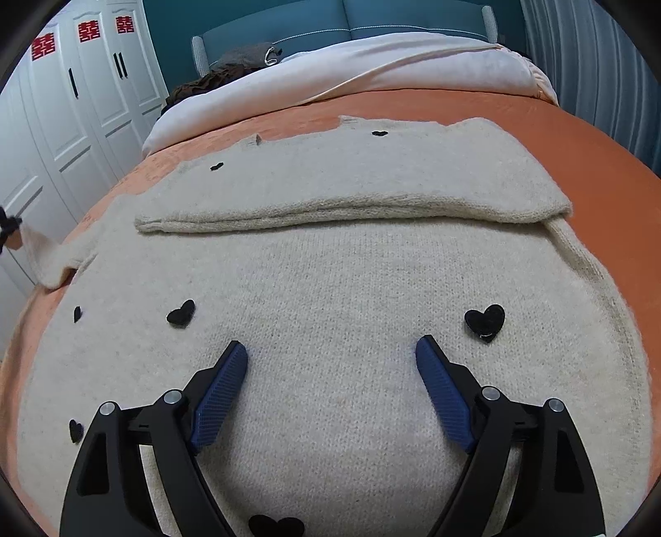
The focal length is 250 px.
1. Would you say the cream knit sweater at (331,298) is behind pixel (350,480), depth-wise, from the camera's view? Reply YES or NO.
YES
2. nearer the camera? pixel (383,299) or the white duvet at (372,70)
pixel (383,299)
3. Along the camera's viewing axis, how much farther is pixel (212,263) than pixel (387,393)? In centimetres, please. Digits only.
7.3
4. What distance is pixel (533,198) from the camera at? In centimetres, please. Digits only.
13.0
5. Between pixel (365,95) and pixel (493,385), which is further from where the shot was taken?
pixel (365,95)
